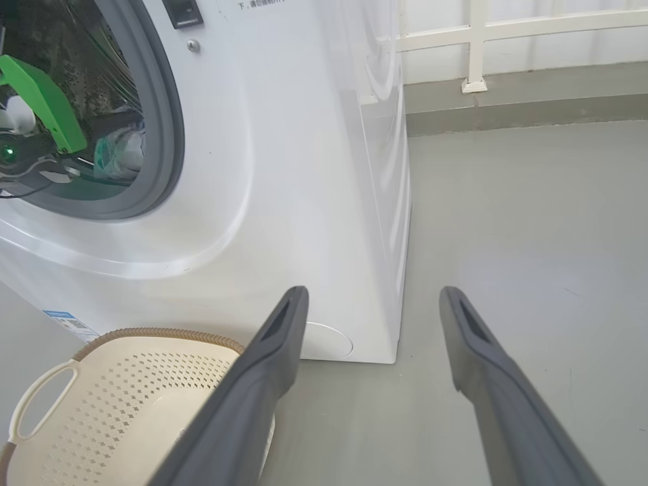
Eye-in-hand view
**I need to know if the gasket @ (167, 135) is closer than 52 cm to the camera.**
Yes

**Estimate, in the real 3D scene, the distance from the spot at pixel (372, 177) to the gasket @ (167, 135). Use cm.**
17.2 cm

**Can you tell me which is farther away, the spot at pixel (372, 177) or the spot at pixel (246, 257)?**
The spot at pixel (246, 257)

**Estimate how far from the lens the spot at pixel (100, 300) is. Use cm.**
48.7 cm

**Depth estimate for the spot at pixel (195, 109), please. Use cm.**
26.3 cm

**Please compare the spot at pixel (335, 336) and the spot at pixel (587, 29) and say which is nearer to the camera.**
The spot at pixel (335, 336)

**Taking depth into account, what's the distance between the spot at pixel (246, 257) and the spot at pixel (195, 109) in cm?**
14.6 cm

**Distance between the spot at pixel (100, 300) and the spot at pixel (335, 336) please
Use cm.**
33.1 cm

